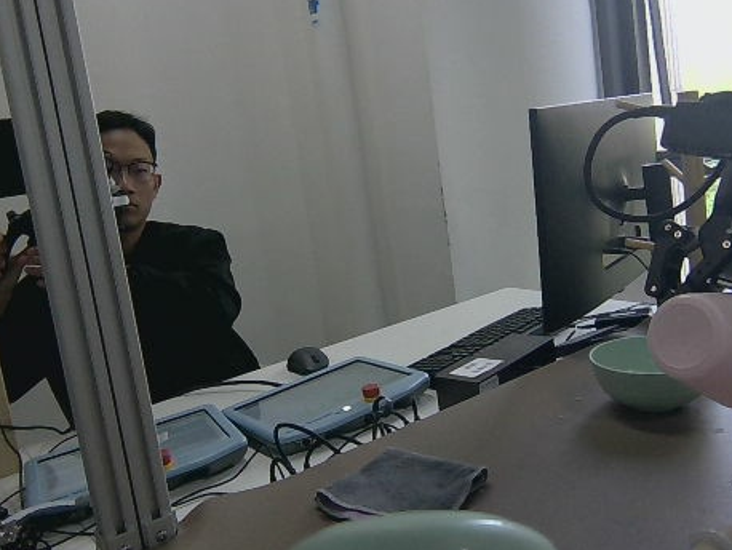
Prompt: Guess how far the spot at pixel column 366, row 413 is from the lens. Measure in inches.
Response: I'd say 44.9 inches.

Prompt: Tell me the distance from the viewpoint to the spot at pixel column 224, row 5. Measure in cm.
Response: Roughly 275.0 centimeters.

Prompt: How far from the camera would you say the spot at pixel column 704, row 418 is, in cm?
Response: The spot at pixel column 704, row 418 sits about 78.7 centimeters away.

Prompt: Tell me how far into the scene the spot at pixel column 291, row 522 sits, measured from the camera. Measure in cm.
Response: Around 68.8 centimeters.

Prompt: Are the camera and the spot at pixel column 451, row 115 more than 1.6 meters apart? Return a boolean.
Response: True

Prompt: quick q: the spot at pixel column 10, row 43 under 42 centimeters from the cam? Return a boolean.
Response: False

